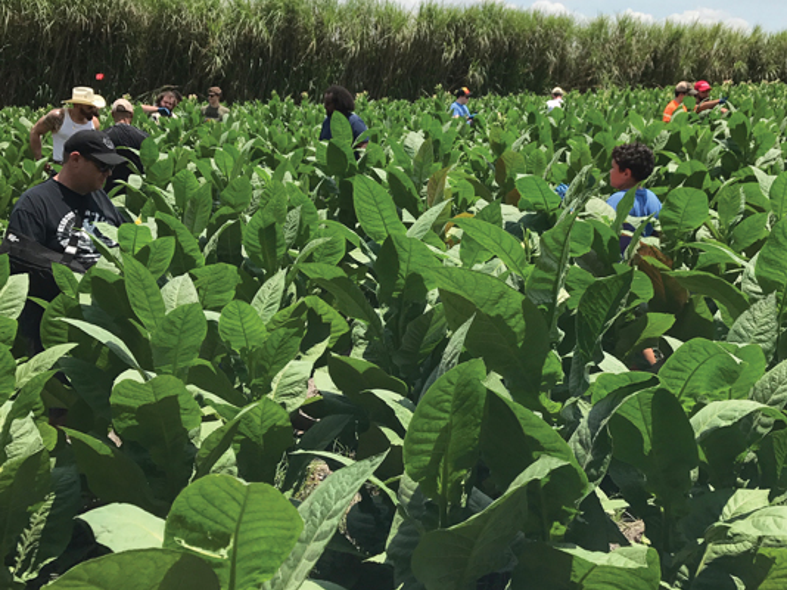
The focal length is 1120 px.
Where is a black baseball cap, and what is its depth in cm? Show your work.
Location: (93, 146)
Edges: (68, 137), (124, 160)
Size in the image = √((124 − 68)² + (160 − 137)²) = 61 px
True size ≈ 26.4 cm
Distance = focal length × true size ÷ size in the image = 1120 × 26.4 ÷ 61 = 484.7 cm
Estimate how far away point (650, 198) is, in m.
5.090
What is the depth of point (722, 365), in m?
2.784
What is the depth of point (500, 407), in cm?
265.1
